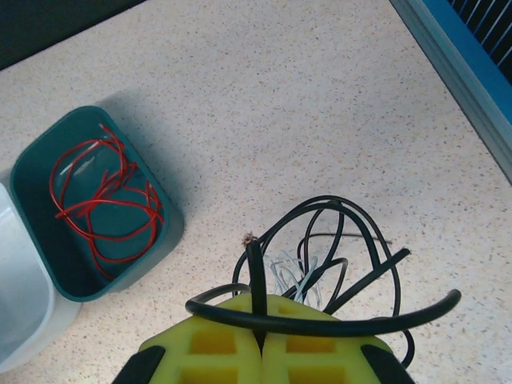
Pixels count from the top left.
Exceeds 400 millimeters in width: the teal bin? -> no
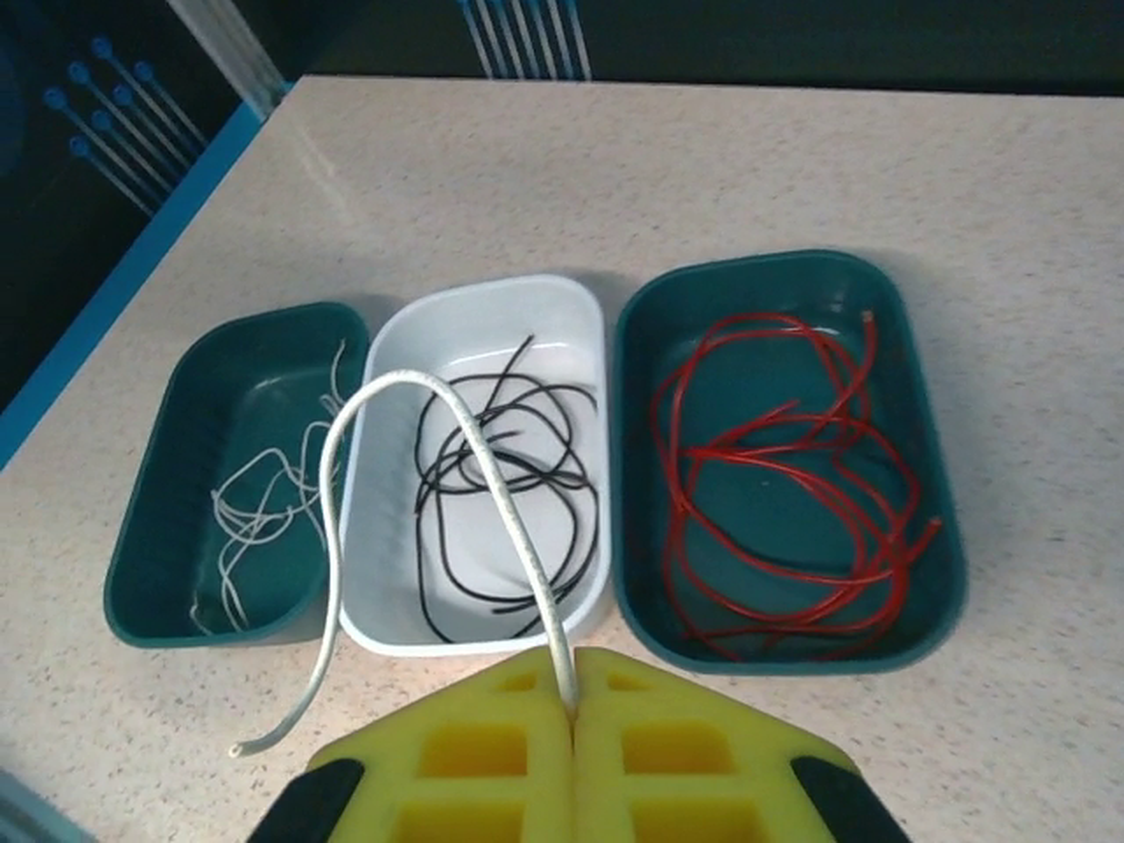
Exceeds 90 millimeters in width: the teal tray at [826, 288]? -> yes
